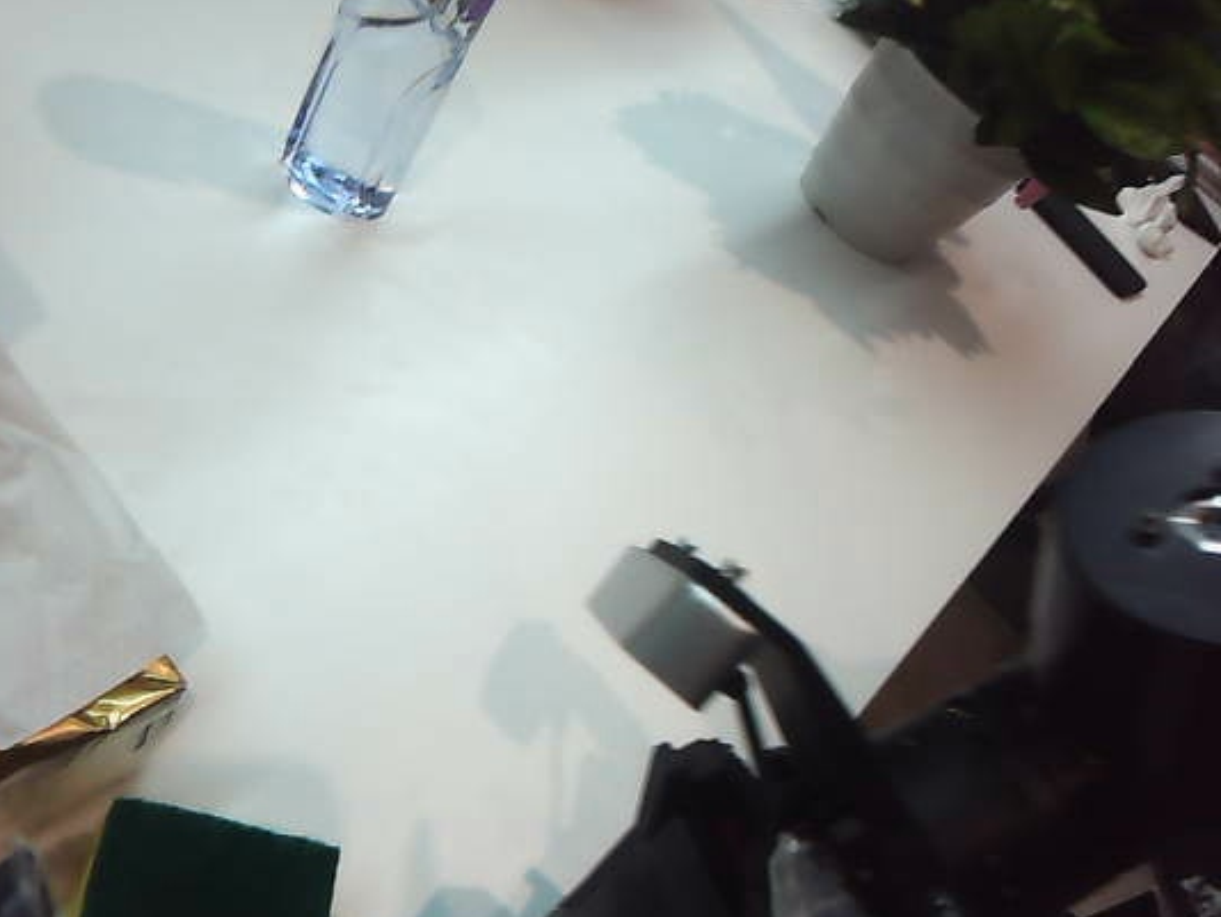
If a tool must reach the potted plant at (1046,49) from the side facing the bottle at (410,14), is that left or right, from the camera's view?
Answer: Left
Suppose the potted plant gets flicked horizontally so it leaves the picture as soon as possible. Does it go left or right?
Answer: Right
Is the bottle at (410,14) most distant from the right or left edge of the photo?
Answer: Right
